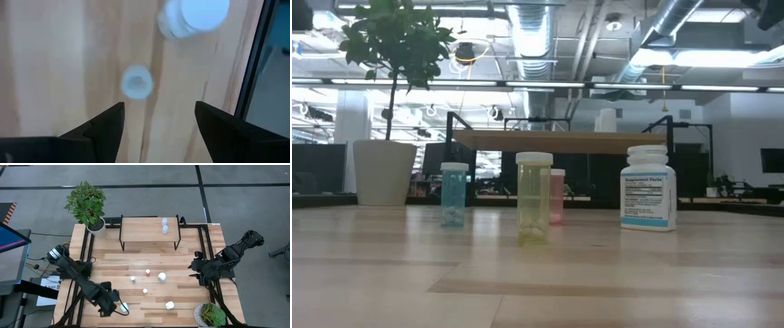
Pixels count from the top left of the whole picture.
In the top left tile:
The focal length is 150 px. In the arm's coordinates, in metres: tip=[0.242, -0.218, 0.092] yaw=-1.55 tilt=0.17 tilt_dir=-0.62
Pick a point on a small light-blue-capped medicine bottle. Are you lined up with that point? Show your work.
Small light-blue-capped medicine bottle: at (135, 81)
Where the gripper would land: (146, 81)
Gap right in the image ≈ -0.017 m
Gap up in the image ≈ 0.012 m
Image right, in the arm's axes = (cos(yaw), sin(yaw)) = (cos(-1.55), sin(-1.55)) = (0.021, -1.000)
Image up, in the arm's axes = (-sin(yaw), cos(yaw)) = (1.000, 0.021)
Move = gap right · image right + gap up · image up = -0.017 · (0.021, -1.000) + 0.012 · (1.000, 0.021) = (0.012, 0.017) m
Target = tip + move = (0.242, -0.218) + (0.012, 0.017) = (0.254, -0.201) m
Distance to move = √(0.012² + 0.017²) = 0.021 m
Lined up (within 0.02 m)? 0.021 ≥ 0.02, so no
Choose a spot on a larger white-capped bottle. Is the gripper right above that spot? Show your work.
Larger white-capped bottle: at (196, 14)
Where the gripper would land: (146, 81)
Gap right in the image ≈ 0.029 m
Gap up in the image ≈ 0.069 m
Image right, in the arm's axes = (cos(yaw), sin(yaw)) = (cos(-1.55), sin(-1.55)) = (0.021, -1.000)
Image up, in the arm's axes = (-sin(yaw), cos(yaw)) = (1.000, 0.021)
Move = gap right · image right + gap up · image up = 0.029 · (0.021, -1.000) + 0.069 · (1.000, 0.021) = (0.070, -0.028) m
Target = tip + move = (0.242, -0.218) + (0.070, -0.028) = (0.312, -0.246) m
Distance to move = √(0.070² + (-0.028)²) = 0.075 m
Lined up (within 0.02 m)? 0.075 ≥ 0.02, so no
